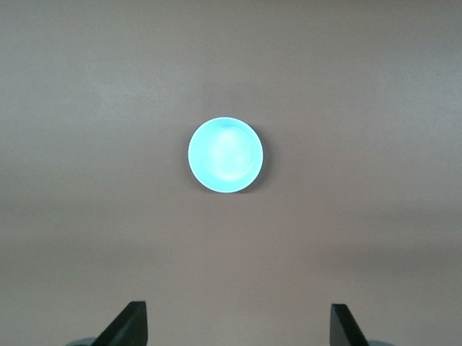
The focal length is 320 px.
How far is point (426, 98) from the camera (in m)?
0.515
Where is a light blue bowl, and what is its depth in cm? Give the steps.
Pixel: (224, 149)
Opposite edges: (225, 117), (225, 192)
Size in pixels = 192 - 117 = 75 px
Real size ~ 12.1 cm
Distance from the camera = focal length * real size / size in pixels = 320 * 12.1 / 75 = 51.6 cm
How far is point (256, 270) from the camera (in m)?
0.582
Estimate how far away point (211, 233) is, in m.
0.572
